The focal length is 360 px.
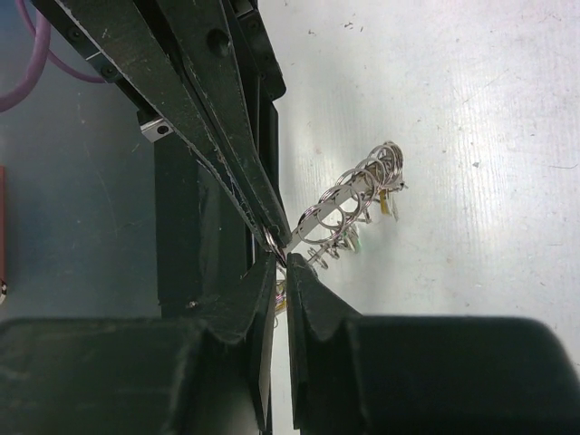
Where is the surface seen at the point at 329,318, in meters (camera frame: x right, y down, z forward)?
(0.009, 0.023, 0.080)

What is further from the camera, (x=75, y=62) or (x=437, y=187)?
(x=75, y=62)

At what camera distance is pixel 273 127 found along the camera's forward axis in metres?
0.179

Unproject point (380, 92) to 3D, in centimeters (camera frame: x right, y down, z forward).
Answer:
(9.6, -12.8, 37.0)

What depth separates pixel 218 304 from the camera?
90mm

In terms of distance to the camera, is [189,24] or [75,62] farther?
[75,62]

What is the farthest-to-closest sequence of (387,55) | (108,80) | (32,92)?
(32,92), (387,55), (108,80)

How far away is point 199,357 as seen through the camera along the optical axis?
0.039m

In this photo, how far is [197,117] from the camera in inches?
5.20

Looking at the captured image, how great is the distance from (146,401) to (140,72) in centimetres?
12.3

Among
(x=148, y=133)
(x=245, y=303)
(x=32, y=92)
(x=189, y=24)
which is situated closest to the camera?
(x=245, y=303)

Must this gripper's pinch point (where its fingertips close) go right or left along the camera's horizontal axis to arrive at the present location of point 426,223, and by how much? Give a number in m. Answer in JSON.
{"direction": "right", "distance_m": 0.138}

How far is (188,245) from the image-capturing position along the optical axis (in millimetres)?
450

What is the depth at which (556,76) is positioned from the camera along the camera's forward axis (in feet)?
1.026

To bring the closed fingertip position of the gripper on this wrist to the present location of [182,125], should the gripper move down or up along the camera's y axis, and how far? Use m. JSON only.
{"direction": "up", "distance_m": 0.052}

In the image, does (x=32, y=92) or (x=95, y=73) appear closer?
(x=95, y=73)

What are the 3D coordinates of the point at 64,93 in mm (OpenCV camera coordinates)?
(-345, -189, 546)

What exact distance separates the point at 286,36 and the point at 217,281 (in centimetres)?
30.0

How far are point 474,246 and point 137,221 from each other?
409 mm

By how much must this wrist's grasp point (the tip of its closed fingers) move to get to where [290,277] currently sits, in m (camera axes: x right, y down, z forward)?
(0.004, 0.003, -0.025)

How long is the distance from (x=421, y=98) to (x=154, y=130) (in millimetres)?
274

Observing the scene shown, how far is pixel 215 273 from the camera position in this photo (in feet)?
1.426

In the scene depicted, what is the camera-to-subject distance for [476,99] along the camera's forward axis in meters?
0.336

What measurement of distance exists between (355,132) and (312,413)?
342 millimetres

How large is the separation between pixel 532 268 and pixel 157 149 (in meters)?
0.444

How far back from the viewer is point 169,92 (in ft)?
0.422

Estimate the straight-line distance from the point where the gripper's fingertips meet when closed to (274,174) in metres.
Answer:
0.042
